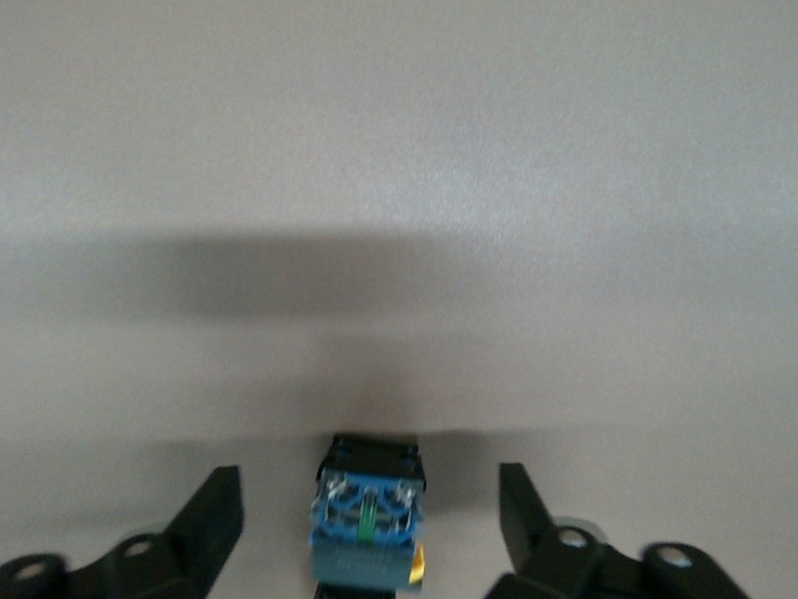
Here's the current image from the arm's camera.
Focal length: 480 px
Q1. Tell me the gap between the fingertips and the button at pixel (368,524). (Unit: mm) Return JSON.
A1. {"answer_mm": 20}

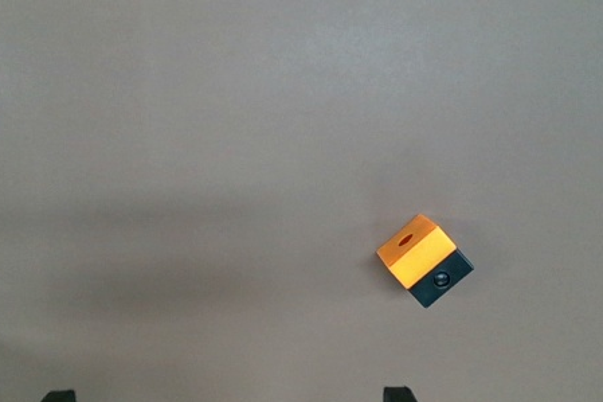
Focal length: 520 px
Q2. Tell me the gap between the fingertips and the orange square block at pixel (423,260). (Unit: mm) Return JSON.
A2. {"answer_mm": 441}

